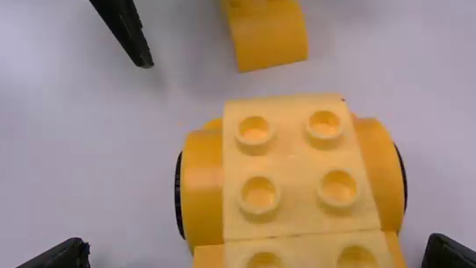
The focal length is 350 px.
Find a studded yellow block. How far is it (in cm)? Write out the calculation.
Position in the image: (259, 4)
Endpoints: (229, 26), (299, 6)
Size in pixels = sqrt((299 - 229)^2 + (26 - 6)^2) = 73 px
Physical size ≈ 3.2 cm
Distance = focal length * physical size / size in pixels = 350 * 3.2 / 73 = 15.3 cm
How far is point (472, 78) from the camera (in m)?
0.147
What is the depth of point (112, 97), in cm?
15.1
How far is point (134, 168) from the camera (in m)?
0.129
